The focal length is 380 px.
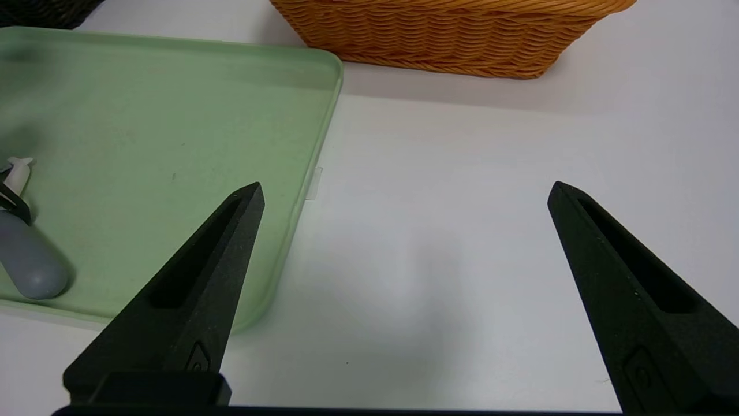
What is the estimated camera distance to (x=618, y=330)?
85mm

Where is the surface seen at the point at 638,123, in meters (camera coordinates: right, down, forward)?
(0.222, -0.075, 0.311)

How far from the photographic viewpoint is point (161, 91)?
1.129 feet

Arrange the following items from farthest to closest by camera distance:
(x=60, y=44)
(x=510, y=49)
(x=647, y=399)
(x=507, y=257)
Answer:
(x=60, y=44)
(x=510, y=49)
(x=507, y=257)
(x=647, y=399)

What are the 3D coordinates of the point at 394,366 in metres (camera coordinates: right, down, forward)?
(0.012, 0.084, 0.205)

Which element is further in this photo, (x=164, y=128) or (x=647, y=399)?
(x=164, y=128)

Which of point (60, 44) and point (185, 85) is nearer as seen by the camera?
point (185, 85)

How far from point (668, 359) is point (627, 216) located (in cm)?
22.7

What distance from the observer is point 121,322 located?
7.0cm

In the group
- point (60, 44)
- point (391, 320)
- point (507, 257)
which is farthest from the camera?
point (60, 44)

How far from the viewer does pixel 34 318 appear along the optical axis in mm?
227

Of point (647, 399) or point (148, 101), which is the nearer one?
point (647, 399)

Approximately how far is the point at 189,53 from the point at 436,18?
24.9 cm

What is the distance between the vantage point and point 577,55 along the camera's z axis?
0.364m

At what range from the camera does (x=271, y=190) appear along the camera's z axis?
278 millimetres

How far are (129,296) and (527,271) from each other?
0.819ft

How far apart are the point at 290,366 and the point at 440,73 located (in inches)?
11.11

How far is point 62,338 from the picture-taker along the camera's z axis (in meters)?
0.219

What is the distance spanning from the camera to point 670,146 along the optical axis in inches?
11.66

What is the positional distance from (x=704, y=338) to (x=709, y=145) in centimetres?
31.6

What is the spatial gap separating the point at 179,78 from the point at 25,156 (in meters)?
0.138

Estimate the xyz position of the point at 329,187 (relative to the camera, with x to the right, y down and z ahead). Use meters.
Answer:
(-0.032, -0.019, 0.279)

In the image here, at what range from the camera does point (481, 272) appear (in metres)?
0.236
